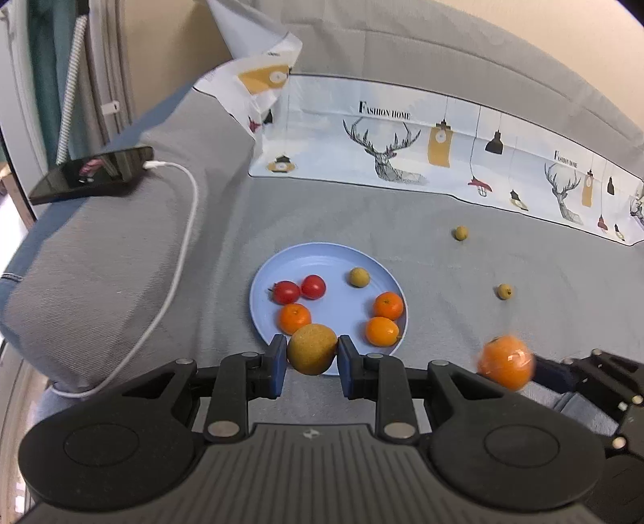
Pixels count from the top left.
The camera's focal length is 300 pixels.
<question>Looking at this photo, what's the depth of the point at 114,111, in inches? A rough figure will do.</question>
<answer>roughly 22 inches</answer>
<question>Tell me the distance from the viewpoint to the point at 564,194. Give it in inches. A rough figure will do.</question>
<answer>roughly 27 inches</answer>
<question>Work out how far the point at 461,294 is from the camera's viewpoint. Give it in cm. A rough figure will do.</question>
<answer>roughly 43 centimeters</answer>
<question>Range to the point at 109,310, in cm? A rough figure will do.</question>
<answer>roughly 19 centimeters</answer>
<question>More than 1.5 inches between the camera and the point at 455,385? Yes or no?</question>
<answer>yes</answer>
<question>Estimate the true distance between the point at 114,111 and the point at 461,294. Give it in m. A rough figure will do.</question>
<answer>roughly 0.86 meters</answer>
